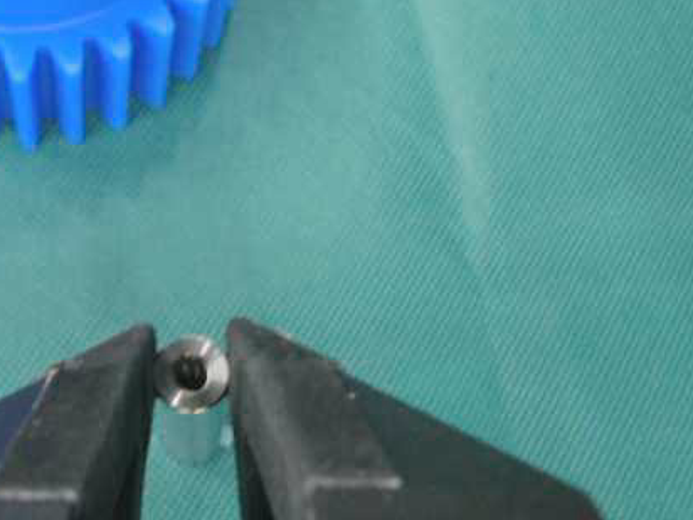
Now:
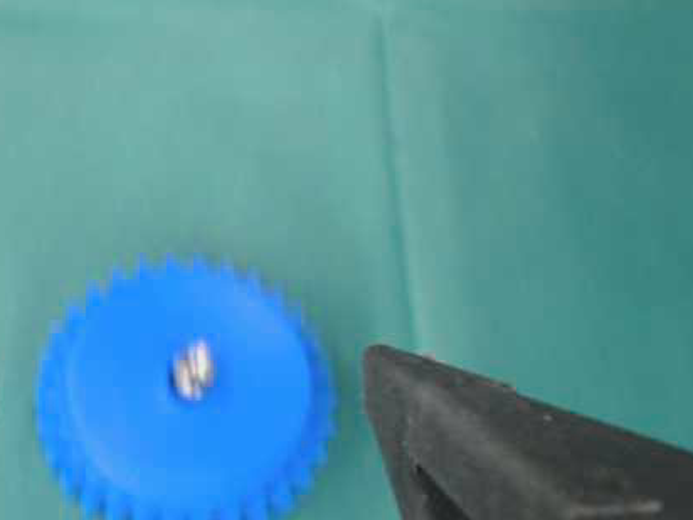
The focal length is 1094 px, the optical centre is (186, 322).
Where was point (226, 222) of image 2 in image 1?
out of view
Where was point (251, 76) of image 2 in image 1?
out of view
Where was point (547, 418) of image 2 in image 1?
on the gripper
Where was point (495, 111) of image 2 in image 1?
out of view
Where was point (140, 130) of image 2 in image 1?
out of view
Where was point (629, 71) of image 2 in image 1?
out of view
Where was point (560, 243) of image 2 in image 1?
out of view
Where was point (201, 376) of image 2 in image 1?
out of view
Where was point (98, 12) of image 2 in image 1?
out of view
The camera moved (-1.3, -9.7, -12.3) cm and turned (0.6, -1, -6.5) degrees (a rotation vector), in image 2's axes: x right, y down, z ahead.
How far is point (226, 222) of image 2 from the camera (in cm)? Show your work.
Match in image 1: out of view, so can't triangulate
Depth: about 36.7 cm
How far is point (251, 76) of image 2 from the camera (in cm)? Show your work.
Match in image 1: out of view, so can't triangulate
Depth: about 38.3 cm
